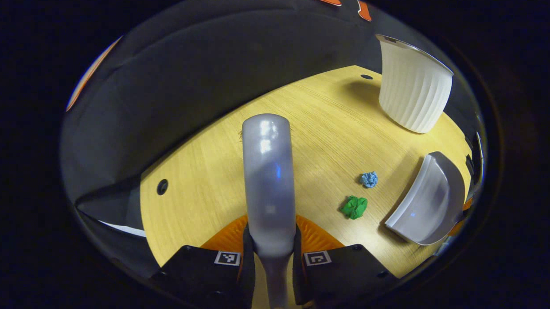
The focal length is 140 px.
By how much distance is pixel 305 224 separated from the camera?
0.335ft

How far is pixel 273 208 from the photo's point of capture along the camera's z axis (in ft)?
0.27

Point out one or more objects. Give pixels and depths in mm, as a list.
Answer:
- small grey plastic broom (268, 179): 85 mm

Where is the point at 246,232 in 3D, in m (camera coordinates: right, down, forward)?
(-0.021, 0.067, 0.089)

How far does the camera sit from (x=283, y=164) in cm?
8.9

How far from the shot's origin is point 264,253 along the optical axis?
82 mm

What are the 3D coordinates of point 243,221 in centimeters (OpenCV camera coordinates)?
(-2.7, 6.7, 10.8)

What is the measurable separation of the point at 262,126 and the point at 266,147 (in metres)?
0.02

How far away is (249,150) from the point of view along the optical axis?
0.09 meters

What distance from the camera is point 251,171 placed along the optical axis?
8.9 centimetres

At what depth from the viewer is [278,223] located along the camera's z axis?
0.08 meters

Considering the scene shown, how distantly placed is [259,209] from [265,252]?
4.4cm

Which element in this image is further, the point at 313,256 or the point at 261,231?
the point at 261,231

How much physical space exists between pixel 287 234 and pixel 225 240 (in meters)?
0.04

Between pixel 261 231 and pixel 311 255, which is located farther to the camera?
pixel 261 231

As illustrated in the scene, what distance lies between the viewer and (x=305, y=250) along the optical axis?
68 millimetres

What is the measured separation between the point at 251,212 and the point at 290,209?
2.6 cm
